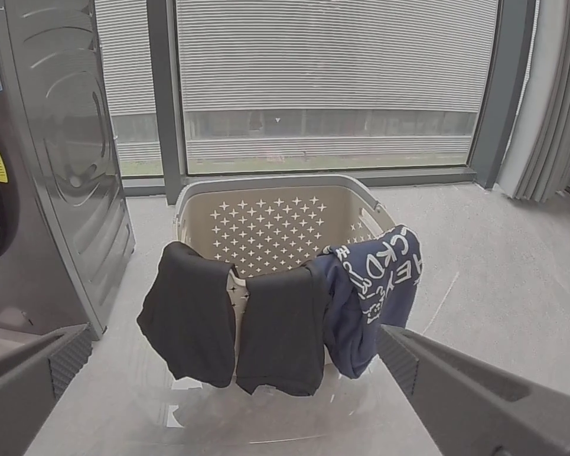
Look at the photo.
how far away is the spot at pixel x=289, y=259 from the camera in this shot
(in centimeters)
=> 77.8 centimeters
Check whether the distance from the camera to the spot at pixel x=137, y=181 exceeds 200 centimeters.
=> No
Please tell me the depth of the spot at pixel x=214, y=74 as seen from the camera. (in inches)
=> 40.3 inches
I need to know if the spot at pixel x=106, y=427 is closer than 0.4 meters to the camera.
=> No
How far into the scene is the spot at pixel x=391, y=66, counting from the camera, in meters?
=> 1.148 meters
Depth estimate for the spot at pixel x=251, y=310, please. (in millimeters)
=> 460 millimeters
